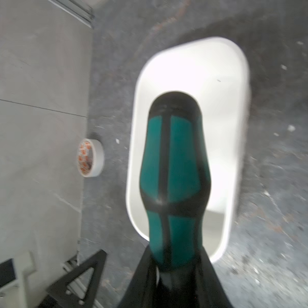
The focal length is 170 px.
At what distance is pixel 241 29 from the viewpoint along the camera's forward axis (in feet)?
0.72

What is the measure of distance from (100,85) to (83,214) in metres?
0.32

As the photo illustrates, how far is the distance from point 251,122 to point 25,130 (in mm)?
537

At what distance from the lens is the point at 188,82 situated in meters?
0.27

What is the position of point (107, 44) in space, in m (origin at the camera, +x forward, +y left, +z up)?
(0.440, 0.110, 0.249)

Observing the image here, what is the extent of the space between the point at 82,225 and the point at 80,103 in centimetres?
33.8

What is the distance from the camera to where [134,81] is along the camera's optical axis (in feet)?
1.20

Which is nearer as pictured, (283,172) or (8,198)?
(283,172)

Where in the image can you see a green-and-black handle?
(175, 173)

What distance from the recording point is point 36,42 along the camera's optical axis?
0.49m

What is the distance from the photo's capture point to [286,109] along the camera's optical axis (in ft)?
0.60

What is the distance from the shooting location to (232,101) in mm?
224

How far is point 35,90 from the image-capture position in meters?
0.50

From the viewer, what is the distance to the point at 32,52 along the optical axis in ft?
1.60

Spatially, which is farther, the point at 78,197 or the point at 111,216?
the point at 78,197

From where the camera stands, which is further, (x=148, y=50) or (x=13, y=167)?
(x=13, y=167)

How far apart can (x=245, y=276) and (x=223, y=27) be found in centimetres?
32.3

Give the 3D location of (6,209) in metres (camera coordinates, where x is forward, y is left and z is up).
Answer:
(0.493, 0.362, -0.129)
